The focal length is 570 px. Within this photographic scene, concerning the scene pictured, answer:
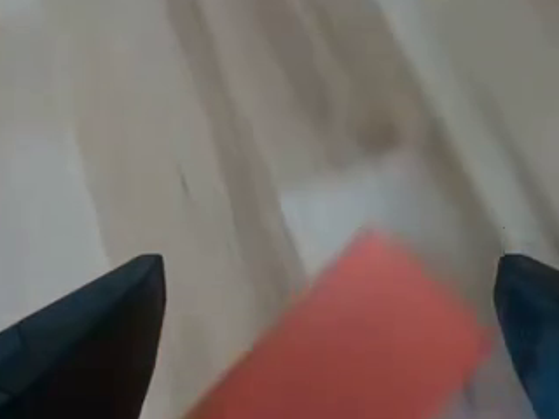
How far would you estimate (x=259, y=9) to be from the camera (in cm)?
15.4

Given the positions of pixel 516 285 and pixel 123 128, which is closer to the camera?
pixel 516 285

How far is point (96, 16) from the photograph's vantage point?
16.2cm

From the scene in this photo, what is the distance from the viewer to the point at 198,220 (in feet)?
0.455

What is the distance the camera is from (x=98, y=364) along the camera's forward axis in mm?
78

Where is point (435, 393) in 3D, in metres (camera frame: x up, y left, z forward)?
(-0.033, -0.028, 0.102)

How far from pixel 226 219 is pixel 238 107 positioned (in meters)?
0.030

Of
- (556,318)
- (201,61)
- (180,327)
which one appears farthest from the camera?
(201,61)

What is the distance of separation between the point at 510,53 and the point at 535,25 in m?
0.010

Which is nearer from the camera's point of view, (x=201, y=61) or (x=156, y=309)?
(x=156, y=309)

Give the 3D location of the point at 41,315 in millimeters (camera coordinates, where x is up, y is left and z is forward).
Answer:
(-15, 33, 79)

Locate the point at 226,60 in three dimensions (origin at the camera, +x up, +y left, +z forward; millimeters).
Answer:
(40, 14, 151)

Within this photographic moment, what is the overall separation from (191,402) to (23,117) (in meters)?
0.090

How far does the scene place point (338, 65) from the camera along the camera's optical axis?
0.477ft

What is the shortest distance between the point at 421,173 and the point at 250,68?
2.07 inches

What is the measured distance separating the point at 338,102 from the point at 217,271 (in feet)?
0.169

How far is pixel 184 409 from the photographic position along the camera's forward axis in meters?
0.126

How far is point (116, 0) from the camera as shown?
0.533 feet

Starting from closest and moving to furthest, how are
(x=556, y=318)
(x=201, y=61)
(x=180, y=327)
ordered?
(x=556, y=318) < (x=180, y=327) < (x=201, y=61)

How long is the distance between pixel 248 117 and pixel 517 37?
71mm

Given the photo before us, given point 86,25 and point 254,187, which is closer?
point 254,187

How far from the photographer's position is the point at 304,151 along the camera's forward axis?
5.50 inches

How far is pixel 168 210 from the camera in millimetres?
141
